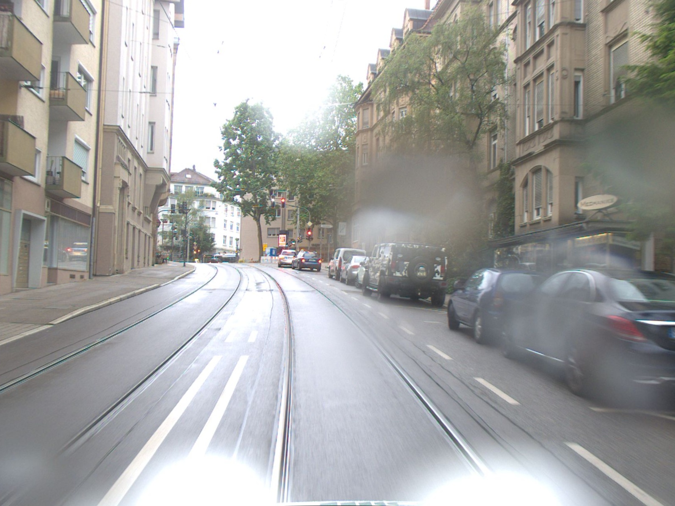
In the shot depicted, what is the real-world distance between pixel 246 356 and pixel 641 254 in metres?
14.9

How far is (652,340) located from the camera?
7030 mm

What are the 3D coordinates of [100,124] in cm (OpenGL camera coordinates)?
(-1082, 559, -3105)

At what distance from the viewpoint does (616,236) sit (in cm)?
2008

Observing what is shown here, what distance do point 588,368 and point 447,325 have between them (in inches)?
283

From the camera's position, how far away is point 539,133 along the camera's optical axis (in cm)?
2656

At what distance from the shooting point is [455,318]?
582 inches

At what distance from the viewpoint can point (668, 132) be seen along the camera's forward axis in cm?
1476

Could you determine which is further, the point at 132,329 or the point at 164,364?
the point at 132,329

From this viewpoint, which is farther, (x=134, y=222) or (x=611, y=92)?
(x=134, y=222)

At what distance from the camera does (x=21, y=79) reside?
63.1 ft

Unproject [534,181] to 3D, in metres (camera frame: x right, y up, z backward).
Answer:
(7.85, 2.73, -27.13)

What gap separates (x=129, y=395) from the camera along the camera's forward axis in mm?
7186

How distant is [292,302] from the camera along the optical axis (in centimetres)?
1956

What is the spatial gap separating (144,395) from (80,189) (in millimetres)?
18332

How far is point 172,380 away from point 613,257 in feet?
58.6

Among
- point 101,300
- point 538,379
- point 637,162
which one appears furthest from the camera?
point 101,300

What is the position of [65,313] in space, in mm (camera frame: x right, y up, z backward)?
(-6091, -1292, -15284)

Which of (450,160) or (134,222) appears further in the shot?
(134,222)

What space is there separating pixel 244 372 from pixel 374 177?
56.2 metres

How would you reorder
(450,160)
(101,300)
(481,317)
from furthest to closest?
(450,160) → (101,300) → (481,317)

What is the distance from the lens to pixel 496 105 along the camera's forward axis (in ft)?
115

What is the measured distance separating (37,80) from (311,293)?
10.6 metres
